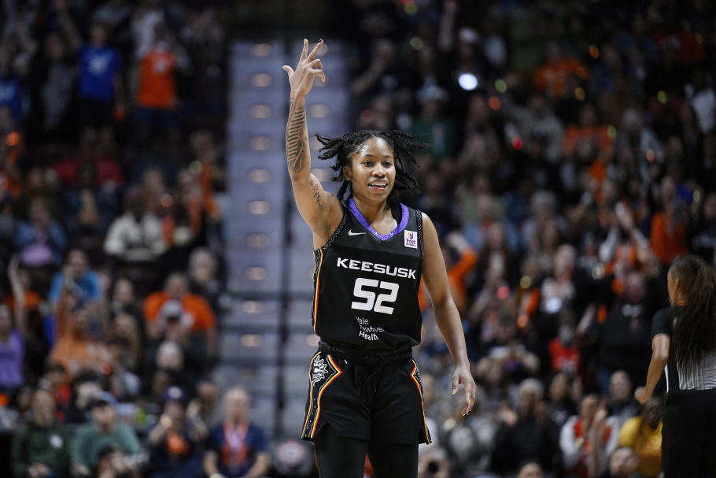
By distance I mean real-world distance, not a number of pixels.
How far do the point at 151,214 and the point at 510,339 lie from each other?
5237mm

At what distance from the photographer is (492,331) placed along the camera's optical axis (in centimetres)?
2139

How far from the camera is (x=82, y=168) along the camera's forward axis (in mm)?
25611

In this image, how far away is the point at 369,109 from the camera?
2705 cm

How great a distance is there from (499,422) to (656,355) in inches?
353

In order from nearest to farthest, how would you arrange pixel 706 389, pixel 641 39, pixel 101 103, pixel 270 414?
pixel 706 389
pixel 641 39
pixel 270 414
pixel 101 103

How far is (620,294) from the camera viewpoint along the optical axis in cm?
1858

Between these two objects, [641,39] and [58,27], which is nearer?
[641,39]

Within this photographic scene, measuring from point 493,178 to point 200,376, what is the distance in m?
5.28

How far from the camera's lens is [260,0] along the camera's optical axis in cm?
3210

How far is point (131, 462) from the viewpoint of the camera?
18.7 meters

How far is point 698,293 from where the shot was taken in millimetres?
9804

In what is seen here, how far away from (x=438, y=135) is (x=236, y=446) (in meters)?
7.83

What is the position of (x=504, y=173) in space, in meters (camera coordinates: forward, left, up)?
(25.36, -1.72, 0.77)

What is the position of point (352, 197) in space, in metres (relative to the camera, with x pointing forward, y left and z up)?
(9.44, 0.03, 0.18)

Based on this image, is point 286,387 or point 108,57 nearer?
point 286,387

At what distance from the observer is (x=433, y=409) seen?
19826mm

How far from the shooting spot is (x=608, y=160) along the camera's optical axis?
74.7 ft

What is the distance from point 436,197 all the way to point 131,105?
5105mm

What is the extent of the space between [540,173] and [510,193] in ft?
1.42

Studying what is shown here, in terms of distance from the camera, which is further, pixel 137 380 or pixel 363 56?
pixel 363 56

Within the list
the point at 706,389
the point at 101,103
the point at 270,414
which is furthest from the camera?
the point at 101,103

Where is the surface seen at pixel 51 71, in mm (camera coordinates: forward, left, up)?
(27410, 3883, 2124)
